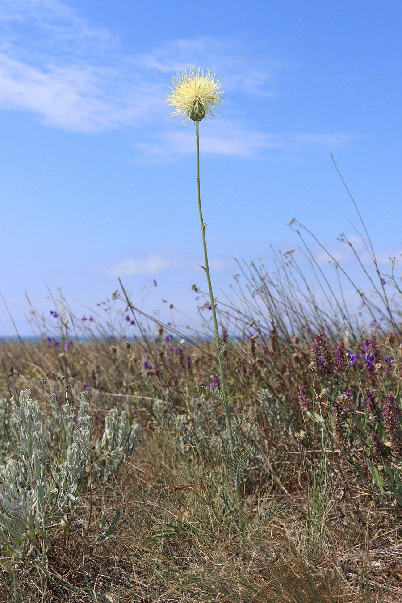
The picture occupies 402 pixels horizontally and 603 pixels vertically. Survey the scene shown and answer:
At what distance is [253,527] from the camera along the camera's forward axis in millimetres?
2113

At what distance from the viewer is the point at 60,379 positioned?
2482 millimetres

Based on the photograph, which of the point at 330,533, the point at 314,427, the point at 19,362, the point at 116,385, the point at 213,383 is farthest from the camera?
the point at 19,362

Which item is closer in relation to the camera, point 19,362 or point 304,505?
point 304,505

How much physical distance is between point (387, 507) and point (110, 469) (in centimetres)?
158

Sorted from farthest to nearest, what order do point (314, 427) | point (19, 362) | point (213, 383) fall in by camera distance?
1. point (19, 362)
2. point (213, 383)
3. point (314, 427)

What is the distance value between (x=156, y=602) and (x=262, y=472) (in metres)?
1.26

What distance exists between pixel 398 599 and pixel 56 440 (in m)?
2.38

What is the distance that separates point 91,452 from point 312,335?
2154mm

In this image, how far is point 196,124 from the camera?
2027 millimetres

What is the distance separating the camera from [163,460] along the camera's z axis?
2854 mm

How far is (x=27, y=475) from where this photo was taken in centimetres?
235

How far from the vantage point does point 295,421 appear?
9.81 ft

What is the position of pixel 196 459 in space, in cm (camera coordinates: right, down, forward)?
(-3, 100, 281)

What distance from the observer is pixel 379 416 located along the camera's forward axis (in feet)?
7.45

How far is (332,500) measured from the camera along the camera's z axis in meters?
2.14

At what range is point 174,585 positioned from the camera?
1.73 meters

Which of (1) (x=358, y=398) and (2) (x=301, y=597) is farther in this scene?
(1) (x=358, y=398)

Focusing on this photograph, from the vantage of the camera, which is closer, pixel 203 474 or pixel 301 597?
pixel 301 597

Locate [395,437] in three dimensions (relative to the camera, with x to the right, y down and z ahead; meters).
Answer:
(0.90, 0.63, 2.05)

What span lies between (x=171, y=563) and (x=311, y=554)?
0.58 metres

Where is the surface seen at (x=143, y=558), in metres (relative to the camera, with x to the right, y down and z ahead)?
(-0.25, 1.09, 1.88)

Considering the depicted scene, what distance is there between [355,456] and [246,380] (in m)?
1.31
